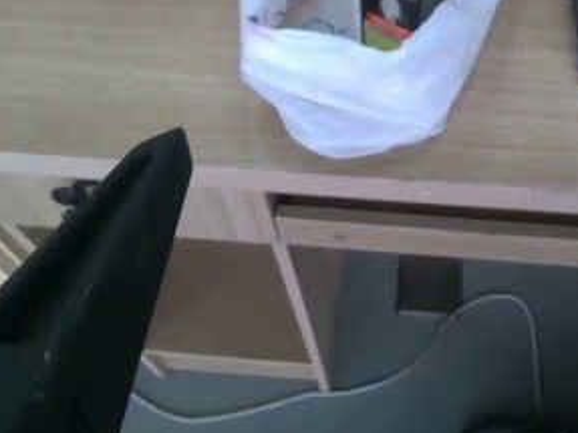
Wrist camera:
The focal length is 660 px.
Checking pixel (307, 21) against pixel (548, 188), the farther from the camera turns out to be pixel (307, 21).
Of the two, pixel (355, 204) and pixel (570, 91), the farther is pixel (355, 204).
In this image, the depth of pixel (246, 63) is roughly 45.1 centimeters.
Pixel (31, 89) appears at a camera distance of 55.0 centimeters.
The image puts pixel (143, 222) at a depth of 11.4 centimeters.
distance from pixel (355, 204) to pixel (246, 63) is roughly 17.9 centimeters
